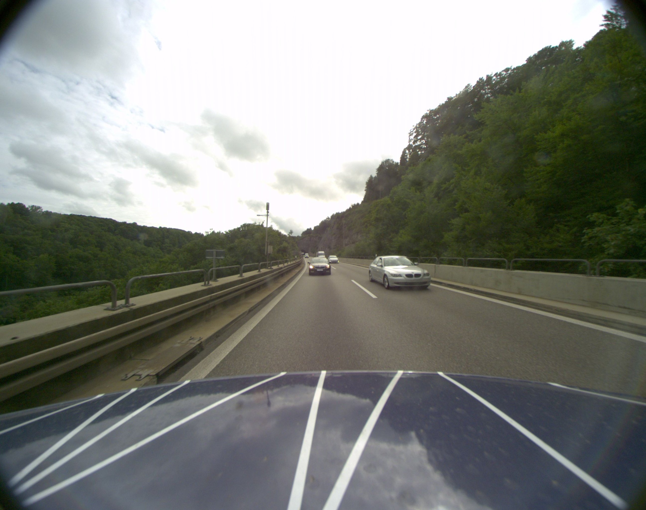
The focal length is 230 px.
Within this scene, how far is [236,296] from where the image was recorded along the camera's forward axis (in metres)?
6.65

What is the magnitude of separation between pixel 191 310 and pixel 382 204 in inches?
1538

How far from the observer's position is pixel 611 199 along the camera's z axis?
8056mm

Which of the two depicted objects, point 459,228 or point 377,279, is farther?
point 459,228

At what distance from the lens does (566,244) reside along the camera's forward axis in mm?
8097

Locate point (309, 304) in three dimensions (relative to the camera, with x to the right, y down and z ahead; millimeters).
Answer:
(-520, 1617, 7887)

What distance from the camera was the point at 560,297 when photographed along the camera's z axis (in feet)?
19.2

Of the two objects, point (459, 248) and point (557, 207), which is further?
point (459, 248)

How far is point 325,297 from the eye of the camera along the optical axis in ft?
29.6

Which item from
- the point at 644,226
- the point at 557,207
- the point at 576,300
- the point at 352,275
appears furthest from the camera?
the point at 352,275

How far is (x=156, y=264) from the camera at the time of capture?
6100 centimetres

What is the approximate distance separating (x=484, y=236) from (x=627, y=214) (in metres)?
6.19

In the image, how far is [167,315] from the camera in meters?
3.89

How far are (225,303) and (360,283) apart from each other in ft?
27.4

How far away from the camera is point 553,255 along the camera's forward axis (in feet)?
30.2

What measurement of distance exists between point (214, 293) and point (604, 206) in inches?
504

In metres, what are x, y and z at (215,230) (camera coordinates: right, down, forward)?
(-37.47, -9.14, 78.13)

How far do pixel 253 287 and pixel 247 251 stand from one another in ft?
194

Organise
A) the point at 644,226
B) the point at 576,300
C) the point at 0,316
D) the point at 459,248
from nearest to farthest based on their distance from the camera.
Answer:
the point at 0,316 → the point at 576,300 → the point at 644,226 → the point at 459,248

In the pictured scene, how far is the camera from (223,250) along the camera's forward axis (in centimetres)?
6342

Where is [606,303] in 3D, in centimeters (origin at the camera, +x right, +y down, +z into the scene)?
(612, 99, 491)

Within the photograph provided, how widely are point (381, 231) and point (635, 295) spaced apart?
3708cm

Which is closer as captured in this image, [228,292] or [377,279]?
[228,292]
